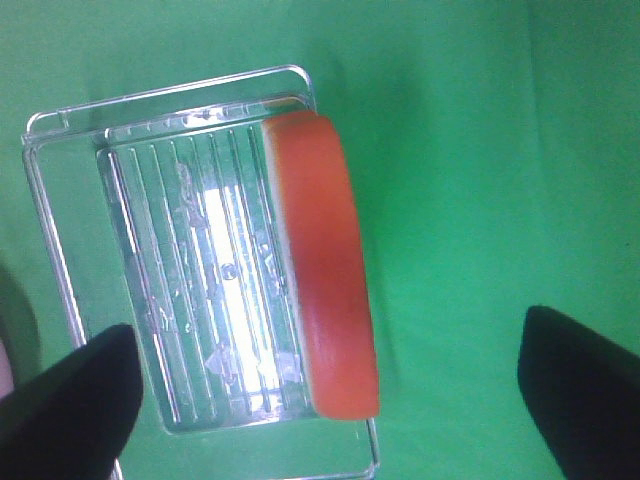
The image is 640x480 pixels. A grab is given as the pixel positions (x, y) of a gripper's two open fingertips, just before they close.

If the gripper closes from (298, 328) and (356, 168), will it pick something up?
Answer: No

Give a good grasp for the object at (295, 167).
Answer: [[261, 263], [396, 244]]

